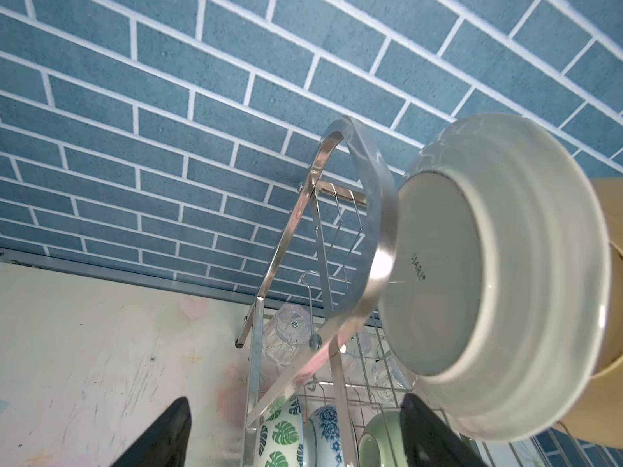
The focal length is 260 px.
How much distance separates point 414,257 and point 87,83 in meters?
0.388

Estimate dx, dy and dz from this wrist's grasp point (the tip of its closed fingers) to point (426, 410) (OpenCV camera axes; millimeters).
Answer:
(43, -7, -9)

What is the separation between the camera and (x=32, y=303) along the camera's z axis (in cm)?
37.2

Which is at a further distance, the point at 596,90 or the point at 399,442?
the point at 596,90

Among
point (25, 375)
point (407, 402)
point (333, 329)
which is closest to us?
point (407, 402)

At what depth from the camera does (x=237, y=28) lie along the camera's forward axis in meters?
0.282

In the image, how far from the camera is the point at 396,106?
35.0 cm

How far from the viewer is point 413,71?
328 millimetres

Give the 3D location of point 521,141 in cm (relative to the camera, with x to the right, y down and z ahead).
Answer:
(10.2, -4.2, 14.0)

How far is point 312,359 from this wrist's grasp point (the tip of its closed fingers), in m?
0.077

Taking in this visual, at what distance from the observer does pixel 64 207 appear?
0.388 m

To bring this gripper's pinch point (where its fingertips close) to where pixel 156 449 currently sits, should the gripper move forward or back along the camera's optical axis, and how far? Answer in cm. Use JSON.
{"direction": "back", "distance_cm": 2.7}

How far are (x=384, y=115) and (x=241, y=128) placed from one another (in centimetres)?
18.5

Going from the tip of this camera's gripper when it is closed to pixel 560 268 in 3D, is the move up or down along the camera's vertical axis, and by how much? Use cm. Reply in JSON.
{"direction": "up", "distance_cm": 4.4}

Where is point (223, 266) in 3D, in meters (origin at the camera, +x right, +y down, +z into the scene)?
(-0.179, 0.064, 0.511)

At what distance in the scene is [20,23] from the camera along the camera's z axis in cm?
25.7

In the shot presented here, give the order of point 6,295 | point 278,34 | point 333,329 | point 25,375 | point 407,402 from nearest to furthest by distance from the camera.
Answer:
point 407,402
point 333,329
point 278,34
point 25,375
point 6,295

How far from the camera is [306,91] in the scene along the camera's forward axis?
326 mm

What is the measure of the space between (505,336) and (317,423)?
0.262m

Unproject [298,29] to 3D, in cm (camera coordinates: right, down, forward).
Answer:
(-1.6, -19.7, 28.9)

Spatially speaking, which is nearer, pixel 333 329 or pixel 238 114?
pixel 333 329

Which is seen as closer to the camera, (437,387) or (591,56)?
(437,387)

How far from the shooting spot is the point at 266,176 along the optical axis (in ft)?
1.290

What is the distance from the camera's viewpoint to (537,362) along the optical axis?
118 mm

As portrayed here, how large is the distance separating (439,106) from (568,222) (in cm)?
28.4

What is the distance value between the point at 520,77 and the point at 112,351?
2.155ft

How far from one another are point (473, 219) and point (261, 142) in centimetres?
28.4
